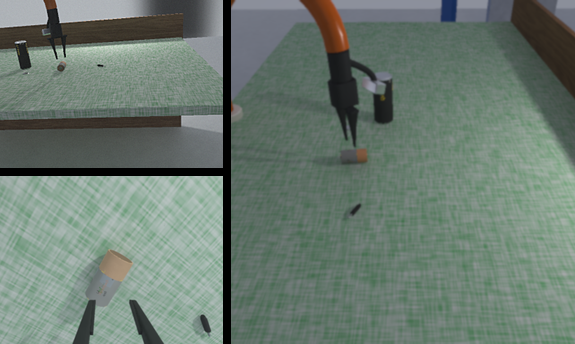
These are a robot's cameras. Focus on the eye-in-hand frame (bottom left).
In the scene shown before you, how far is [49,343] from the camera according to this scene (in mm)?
198

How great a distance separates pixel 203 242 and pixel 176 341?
0.167 metres

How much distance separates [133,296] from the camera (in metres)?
0.186

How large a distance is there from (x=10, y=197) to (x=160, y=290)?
218mm

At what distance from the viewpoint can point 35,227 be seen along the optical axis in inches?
5.74

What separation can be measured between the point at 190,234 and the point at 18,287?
23.4 centimetres

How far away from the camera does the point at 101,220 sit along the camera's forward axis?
5.96 inches

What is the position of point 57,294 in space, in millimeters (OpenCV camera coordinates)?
(-75, 47, 174)

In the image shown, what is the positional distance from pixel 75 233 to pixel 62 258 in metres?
0.036

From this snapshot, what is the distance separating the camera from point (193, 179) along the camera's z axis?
5.83 inches

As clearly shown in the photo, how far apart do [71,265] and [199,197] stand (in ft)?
0.574

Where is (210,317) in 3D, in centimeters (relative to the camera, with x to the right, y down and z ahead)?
(15.6, 9.1, 21.2)

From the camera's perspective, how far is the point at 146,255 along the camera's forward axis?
0.557ft

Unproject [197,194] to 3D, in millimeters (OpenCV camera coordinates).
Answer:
(100, -76, 154)

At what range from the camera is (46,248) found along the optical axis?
0.505ft

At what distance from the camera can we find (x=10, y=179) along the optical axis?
13.0cm

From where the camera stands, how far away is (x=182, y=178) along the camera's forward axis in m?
0.147
